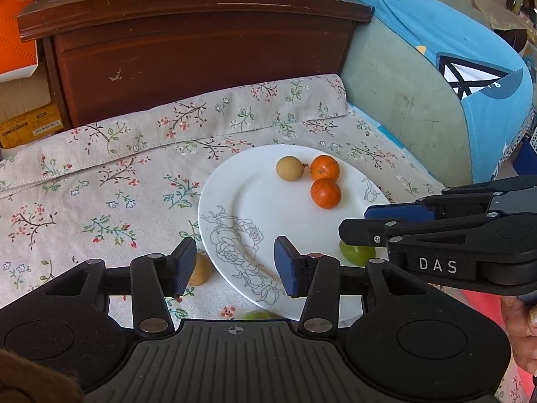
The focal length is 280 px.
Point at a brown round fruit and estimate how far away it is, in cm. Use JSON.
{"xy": [290, 168], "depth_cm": 28.6}
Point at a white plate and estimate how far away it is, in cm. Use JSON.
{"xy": [274, 217], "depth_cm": 26.3}
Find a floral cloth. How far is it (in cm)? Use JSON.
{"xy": [105, 201], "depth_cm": 25.6}
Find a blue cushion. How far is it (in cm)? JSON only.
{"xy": [442, 59], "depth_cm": 29.4}
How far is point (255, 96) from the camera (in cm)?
36.1
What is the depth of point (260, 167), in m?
0.302
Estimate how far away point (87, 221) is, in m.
0.237
